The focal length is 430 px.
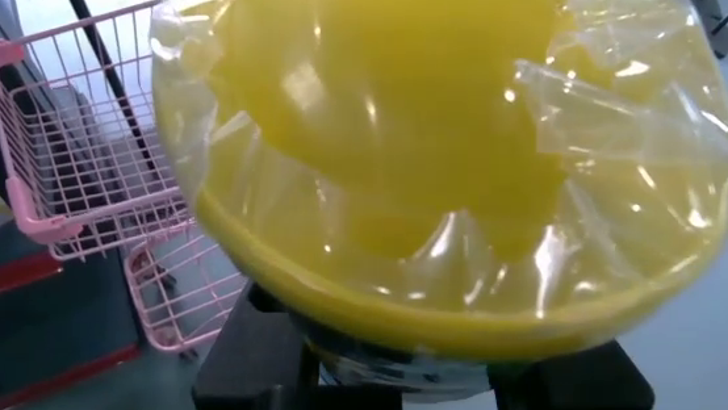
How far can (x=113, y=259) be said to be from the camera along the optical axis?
1041mm

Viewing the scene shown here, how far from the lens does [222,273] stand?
115.4cm

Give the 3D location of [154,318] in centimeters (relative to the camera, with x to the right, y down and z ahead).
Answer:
(-50.3, 27.3, 102.7)

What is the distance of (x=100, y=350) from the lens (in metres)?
0.952

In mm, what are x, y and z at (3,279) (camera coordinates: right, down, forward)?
(-539, 111, 638)

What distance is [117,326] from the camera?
0.978 meters

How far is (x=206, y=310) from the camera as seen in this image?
1101 mm

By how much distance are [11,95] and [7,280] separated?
10.92 inches

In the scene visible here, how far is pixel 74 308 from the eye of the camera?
3.201 feet

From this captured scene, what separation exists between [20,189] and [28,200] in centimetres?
1.3

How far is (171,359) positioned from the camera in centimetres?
107.5

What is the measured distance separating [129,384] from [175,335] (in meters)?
0.182

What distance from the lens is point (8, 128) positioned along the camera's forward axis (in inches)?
20.64

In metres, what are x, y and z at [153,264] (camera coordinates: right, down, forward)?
(-0.530, 0.151, 1.076)

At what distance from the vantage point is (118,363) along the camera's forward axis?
0.983 meters
